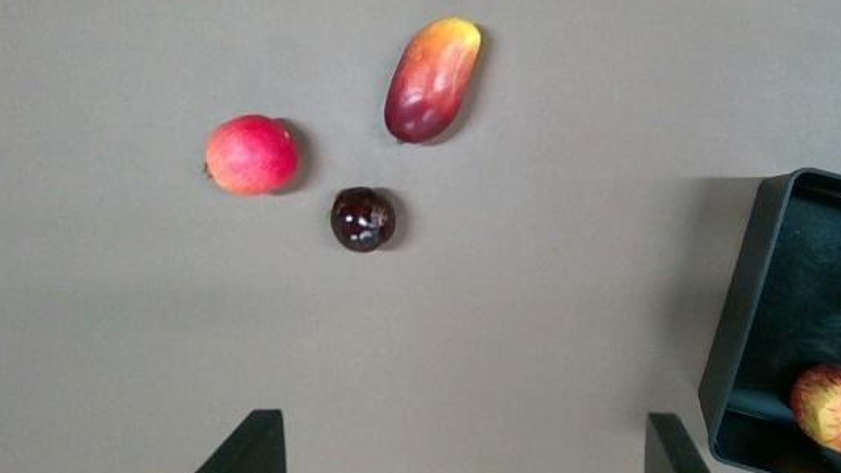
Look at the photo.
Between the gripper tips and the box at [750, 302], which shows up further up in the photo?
In the photo, the box at [750, 302] appears further up.
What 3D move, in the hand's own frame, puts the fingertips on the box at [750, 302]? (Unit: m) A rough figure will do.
Go 0.20 m right, 0.04 m down and 0.32 m forward.
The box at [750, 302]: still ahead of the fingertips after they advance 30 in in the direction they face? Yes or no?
No
